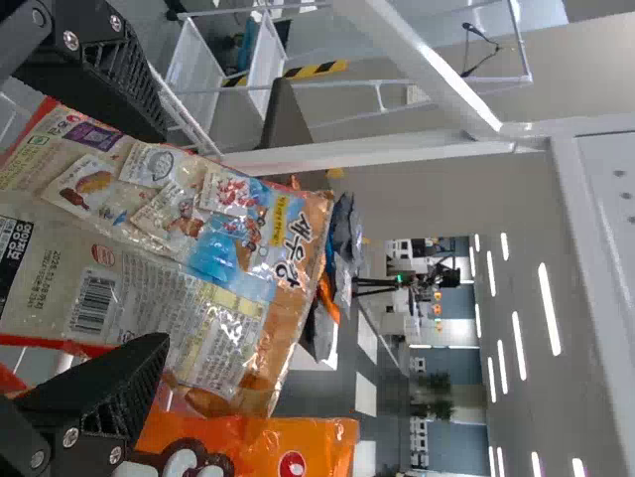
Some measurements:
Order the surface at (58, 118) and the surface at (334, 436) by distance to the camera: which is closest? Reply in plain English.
The nearer one is the surface at (334, 436).
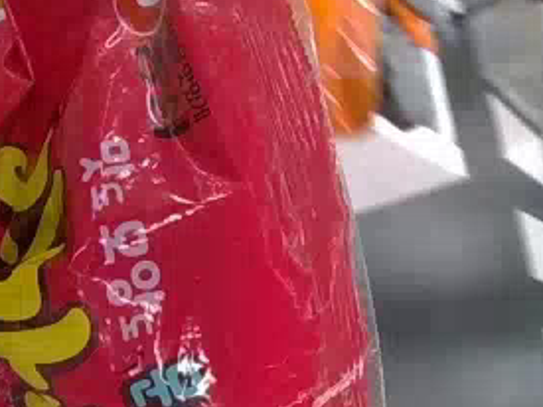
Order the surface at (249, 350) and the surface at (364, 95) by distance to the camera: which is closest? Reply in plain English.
The nearer one is the surface at (249, 350).
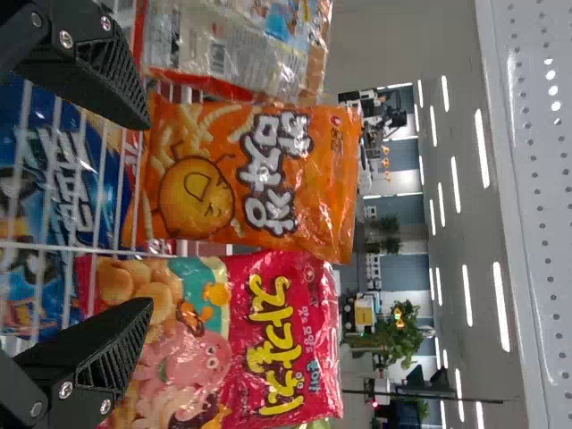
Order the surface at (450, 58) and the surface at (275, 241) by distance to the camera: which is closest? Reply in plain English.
The nearer one is the surface at (275, 241).
